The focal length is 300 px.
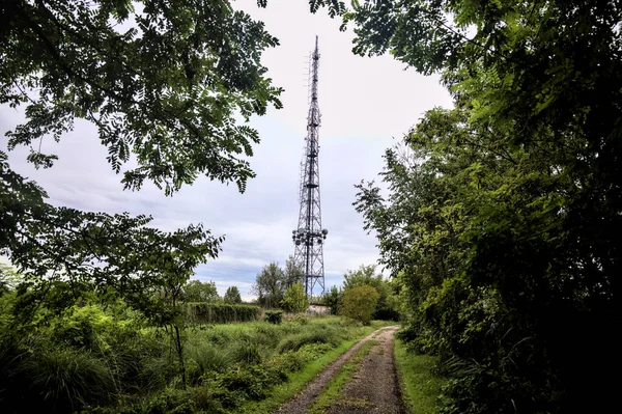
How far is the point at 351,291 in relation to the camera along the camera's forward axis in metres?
28.1

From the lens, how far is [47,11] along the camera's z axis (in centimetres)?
258

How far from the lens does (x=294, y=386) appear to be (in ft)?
26.6

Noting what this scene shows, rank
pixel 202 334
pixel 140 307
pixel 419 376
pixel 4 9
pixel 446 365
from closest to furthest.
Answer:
pixel 4 9 → pixel 140 307 → pixel 446 365 → pixel 419 376 → pixel 202 334

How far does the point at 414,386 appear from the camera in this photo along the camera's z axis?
8422 mm

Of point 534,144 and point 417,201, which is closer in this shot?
point 534,144

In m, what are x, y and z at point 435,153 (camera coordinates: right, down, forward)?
(3.31, -1.43, 8.06)

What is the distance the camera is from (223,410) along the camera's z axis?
234 inches

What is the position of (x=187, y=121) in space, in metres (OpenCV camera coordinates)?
(-1.34, -0.92, 3.28)

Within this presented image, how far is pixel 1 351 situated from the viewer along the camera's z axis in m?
5.72

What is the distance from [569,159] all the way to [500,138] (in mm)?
3335

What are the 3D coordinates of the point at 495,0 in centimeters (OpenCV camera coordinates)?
(163, -183, 269)

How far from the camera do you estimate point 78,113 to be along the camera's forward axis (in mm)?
3506

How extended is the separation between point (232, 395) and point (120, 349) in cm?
350

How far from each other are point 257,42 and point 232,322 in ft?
67.5

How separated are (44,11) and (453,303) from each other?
6649 millimetres

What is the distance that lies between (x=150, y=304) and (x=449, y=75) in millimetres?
6111

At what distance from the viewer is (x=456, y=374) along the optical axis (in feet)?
21.0

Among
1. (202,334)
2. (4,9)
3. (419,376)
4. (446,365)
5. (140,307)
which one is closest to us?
(4,9)

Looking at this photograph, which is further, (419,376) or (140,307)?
(419,376)

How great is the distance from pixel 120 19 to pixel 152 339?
800 centimetres

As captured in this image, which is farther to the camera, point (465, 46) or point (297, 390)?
point (297, 390)

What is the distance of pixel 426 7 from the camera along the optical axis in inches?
113
